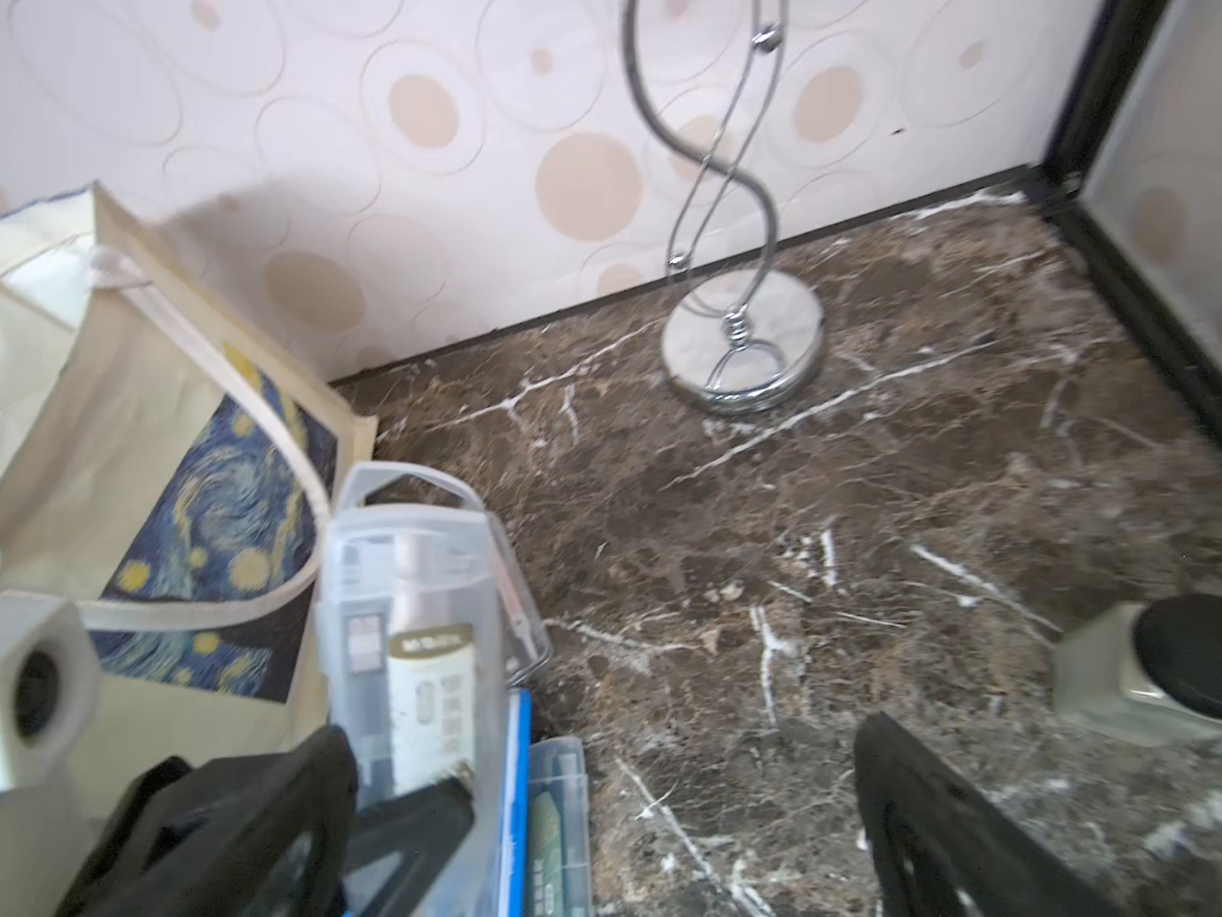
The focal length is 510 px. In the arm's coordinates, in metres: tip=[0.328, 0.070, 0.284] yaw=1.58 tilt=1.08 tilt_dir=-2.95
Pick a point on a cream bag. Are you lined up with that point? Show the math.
Cream bag: pixel (112, 456)
Where the gripper would land if lowered straight down: (749, 799)
Error right in the picture ≈ -0.299 m
Error up in the picture ≈ 0.143 m
Picture right, in the arm's axes = (cos(yaw), sin(yaw)) = (cos(1.58), sin(1.58)) = (-0.009, 1.000)
Picture up, in the arm's axes = (-sin(yaw), cos(yaw)) = (-1.000, -0.009)
Move = error right × picture right + error up × picture up = -0.299 × (-0.009, 1.000) + 0.143 × (-1.000, -0.009) = (-0.140, -0.300) m
New position = tip + move = (0.328, 0.070) + (-0.140, -0.300) = (0.188, -0.230) m
Distance to move = √((-0.140)² + (-0.300)²) = 0.331 m
Lined up (within 0.02 m)? 0.331 ≥ 0.02, so no
